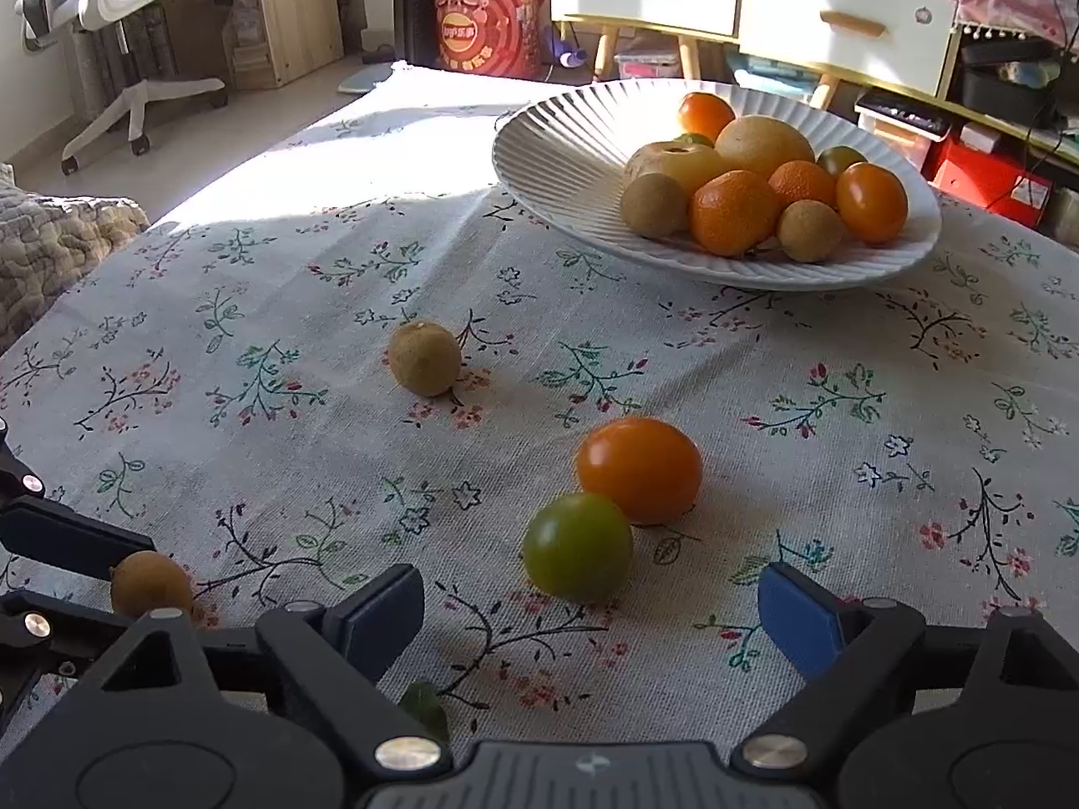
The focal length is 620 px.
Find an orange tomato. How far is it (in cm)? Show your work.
Position in the image: (644, 465)
Edge pixels: (590, 432), (694, 502)
Apparent size = sqrt((694 - 590)**2 + (502 - 432)**2) = 125 px
True size ~ 3.5 cm
Distance from the camera = focal length * true size / apparent size = 620 * 3.5 / 125 = 17.4 cm
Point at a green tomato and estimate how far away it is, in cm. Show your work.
Position in the image: (579, 540)
Edge pixels: (524, 538), (632, 556)
Apparent size = sqrt((632 - 524)**2 + (556 - 538)**2) = 109 px
True size ~ 2.7 cm
Distance from the camera = focal length * true size / apparent size = 620 * 2.7 / 109 = 15.4 cm
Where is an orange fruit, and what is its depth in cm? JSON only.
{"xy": [731, 213], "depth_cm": 22.3}
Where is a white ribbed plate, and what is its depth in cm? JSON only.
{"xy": [560, 152], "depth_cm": 28.1}
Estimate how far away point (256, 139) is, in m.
1.175
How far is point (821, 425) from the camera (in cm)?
20.0
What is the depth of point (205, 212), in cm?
29.6
